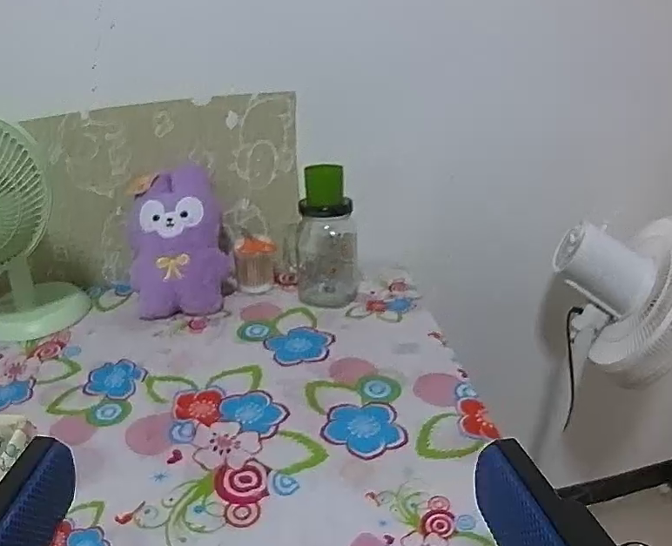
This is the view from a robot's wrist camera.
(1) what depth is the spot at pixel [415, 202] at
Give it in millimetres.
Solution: About 851 millimeters.
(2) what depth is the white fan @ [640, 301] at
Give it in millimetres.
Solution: About 739 millimeters.
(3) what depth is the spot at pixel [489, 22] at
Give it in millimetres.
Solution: About 757 millimeters.
